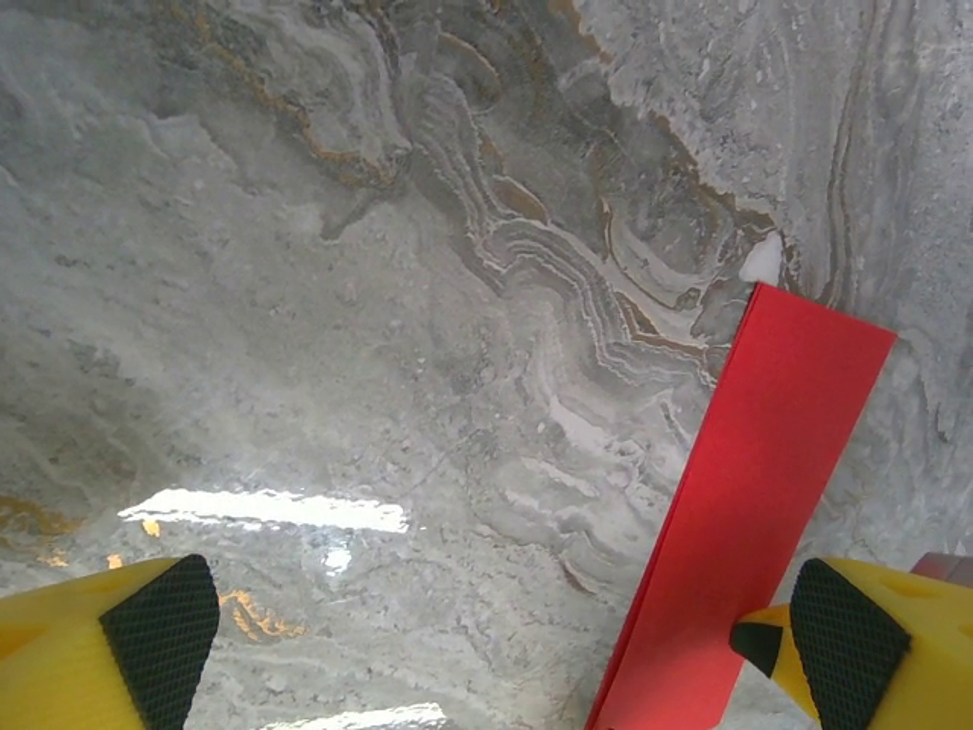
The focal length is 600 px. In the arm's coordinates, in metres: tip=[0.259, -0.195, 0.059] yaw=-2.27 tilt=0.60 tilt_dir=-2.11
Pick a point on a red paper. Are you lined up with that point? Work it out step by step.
Red paper: pixel (801, 368)
Going straight down, the gripper lands at: (380, 462)
Offset right in the picture ≈ 0.160 m
Offset up in the picture ≈ -0.010 m (measured in the arm's xy plane; from this camera angle, the point appears above the landing spot)
Picture right, in the arm's axes = (cos(yaw), sin(yaw)) = (cos(-2.27), sin(-2.27)) = (-0.644, -0.765)
Picture up, in the arm's axes = (-sin(yaw), cos(yaw)) = (0.765, -0.644)
Move = offset right * picture right + offset up * picture up = 0.160 * (-0.644, -0.765) + (-0.010) * (0.765, -0.644) = (-0.111, -0.116) m
Target = tip + move = (0.259, -0.195) + (-0.111, -0.116) = (0.148, -0.311) m
Distance to move = sqrt((-0.111)^2 + (-0.116)^2) = 0.161 m
Lined up (within 0.02 m)? 0.161 >= 0.02, so no
